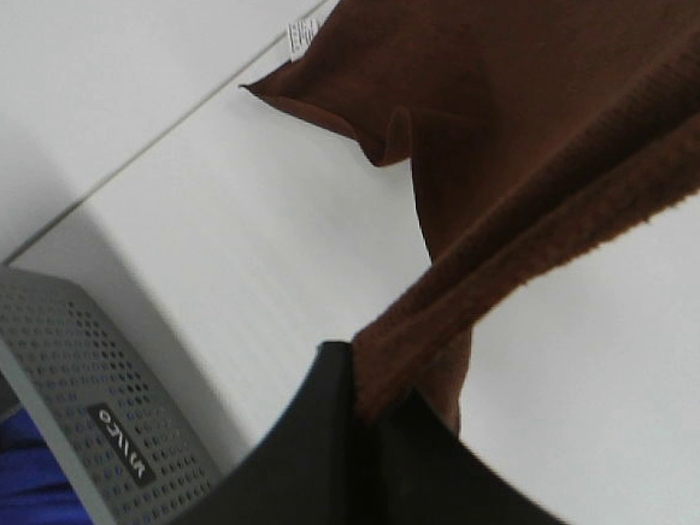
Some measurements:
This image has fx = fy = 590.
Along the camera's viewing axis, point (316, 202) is 46.5 centimeters out.
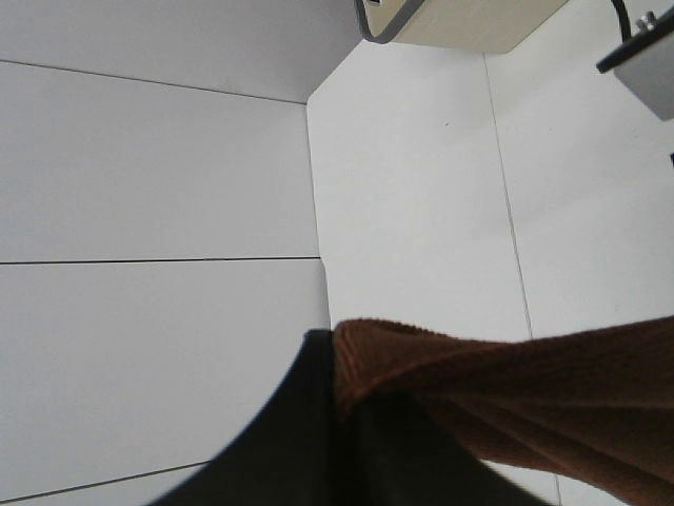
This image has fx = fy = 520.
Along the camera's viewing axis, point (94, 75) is 104.4 centimeters out.
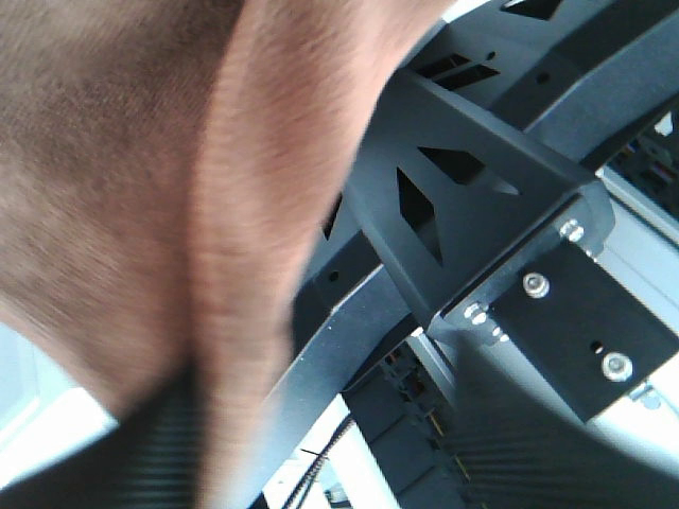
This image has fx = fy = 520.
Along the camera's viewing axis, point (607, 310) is 19.5 centimeters out.
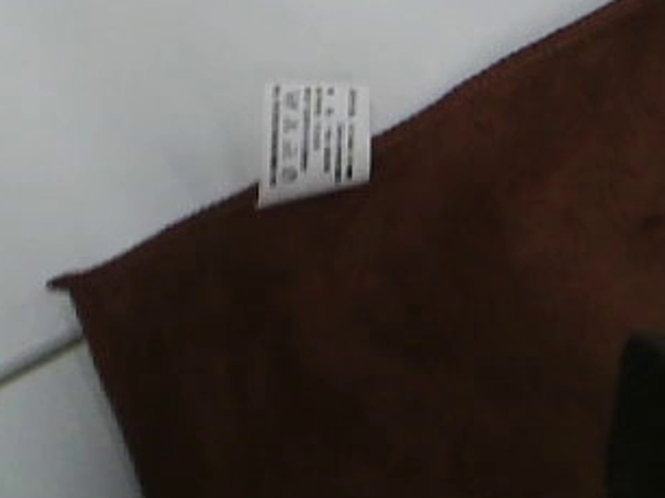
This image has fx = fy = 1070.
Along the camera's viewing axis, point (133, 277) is 25.9 centimeters out.
